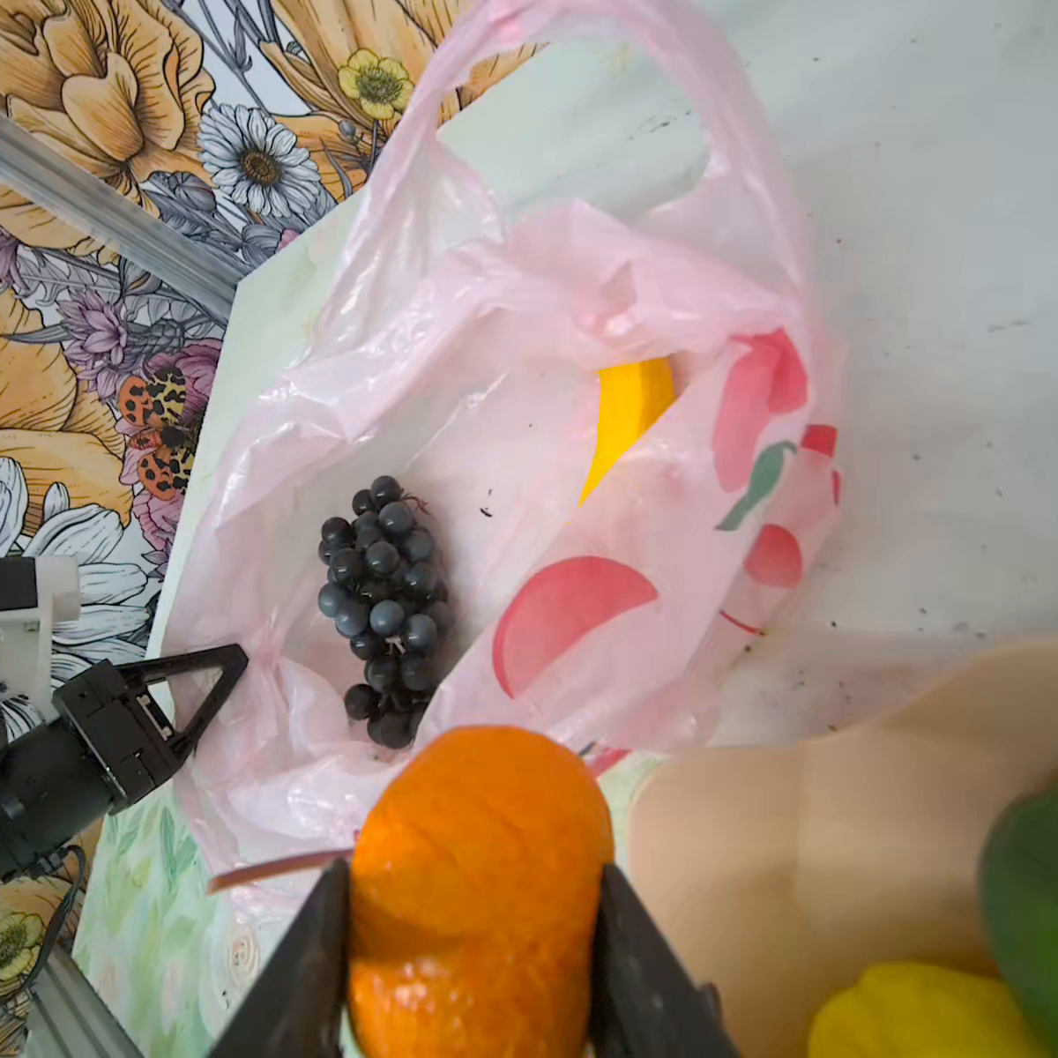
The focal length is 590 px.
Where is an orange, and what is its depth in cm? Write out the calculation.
Location: (483, 843)
Edges: (351, 890), (599, 896)
Size in pixels = √((599 − 351)² + (896 − 890)²) = 248 px
Real size ≈ 3.4 cm
Depth = focal length × real size ÷ size in pixels = 590 × 3.4 ÷ 248 = 8.1 cm
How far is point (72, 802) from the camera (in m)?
0.300
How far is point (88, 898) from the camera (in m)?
0.575
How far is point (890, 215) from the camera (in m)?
0.235
